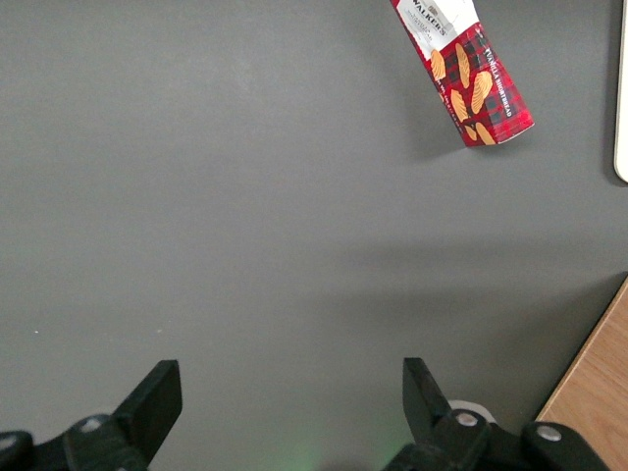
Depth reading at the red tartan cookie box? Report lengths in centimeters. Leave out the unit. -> 40.3
